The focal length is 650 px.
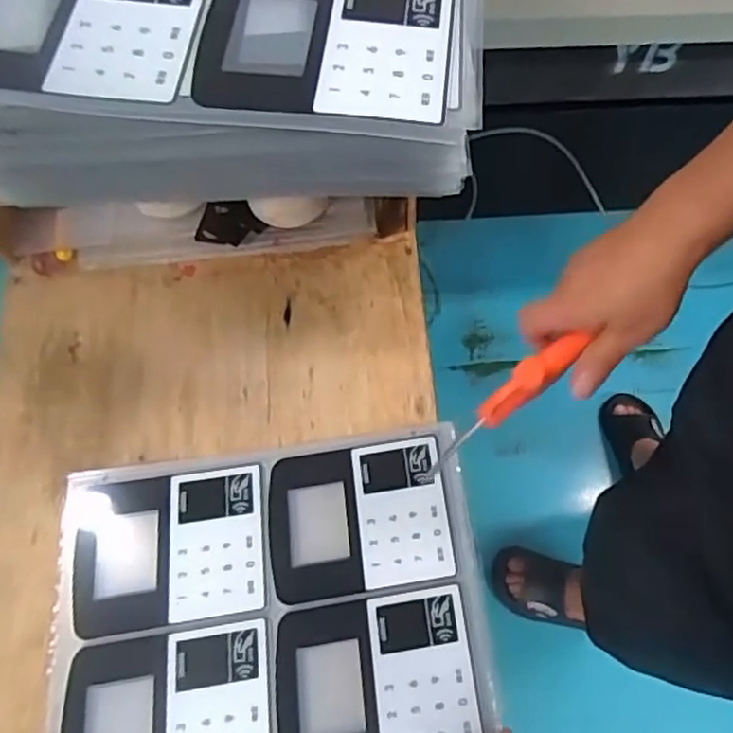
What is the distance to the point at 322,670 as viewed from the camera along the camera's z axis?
0.633 meters

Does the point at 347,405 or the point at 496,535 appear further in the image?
the point at 496,535

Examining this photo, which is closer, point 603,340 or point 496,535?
point 603,340

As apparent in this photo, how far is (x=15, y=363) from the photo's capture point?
31.06 inches

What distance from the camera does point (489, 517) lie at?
1227 millimetres

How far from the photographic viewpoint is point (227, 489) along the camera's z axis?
28.08 inches

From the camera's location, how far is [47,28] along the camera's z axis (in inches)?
19.92

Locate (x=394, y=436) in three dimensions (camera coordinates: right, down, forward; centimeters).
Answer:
(3.5, 7.6, 71.7)

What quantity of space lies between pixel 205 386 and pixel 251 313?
0.102m

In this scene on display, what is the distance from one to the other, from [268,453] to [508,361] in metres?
0.766

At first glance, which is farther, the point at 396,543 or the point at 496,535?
the point at 496,535

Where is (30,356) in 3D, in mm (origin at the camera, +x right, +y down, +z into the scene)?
(-372, -13, 793)

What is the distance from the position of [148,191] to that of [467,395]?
0.850 meters

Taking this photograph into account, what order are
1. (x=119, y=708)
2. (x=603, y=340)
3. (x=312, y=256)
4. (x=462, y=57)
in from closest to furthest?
(x=603, y=340) < (x=462, y=57) < (x=119, y=708) < (x=312, y=256)

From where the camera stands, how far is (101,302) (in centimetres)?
82.3

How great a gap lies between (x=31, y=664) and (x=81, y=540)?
0.114 metres

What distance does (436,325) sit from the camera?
1384 mm

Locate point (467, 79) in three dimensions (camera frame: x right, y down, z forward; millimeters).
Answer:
(78, -217, 476)

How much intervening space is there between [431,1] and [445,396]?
892 mm

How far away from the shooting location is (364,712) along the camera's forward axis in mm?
613

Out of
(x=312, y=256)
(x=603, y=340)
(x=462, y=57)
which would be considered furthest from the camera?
(x=312, y=256)

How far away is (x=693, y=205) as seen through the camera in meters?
0.364

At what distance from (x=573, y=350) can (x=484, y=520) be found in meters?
0.864
